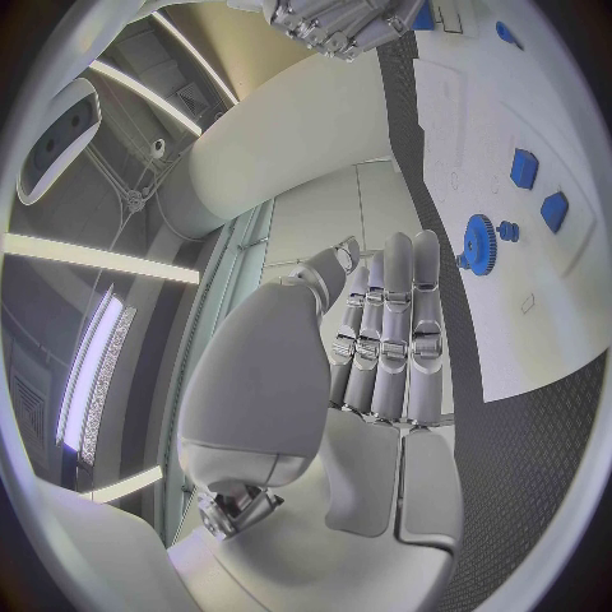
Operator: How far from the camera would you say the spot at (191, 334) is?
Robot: 4.1 ft
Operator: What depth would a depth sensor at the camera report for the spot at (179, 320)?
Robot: 4.1 ft
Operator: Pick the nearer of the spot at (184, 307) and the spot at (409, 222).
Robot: the spot at (409, 222)
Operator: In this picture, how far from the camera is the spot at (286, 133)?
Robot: 2.8 ft
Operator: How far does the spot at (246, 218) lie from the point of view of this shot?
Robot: 5.6 ft
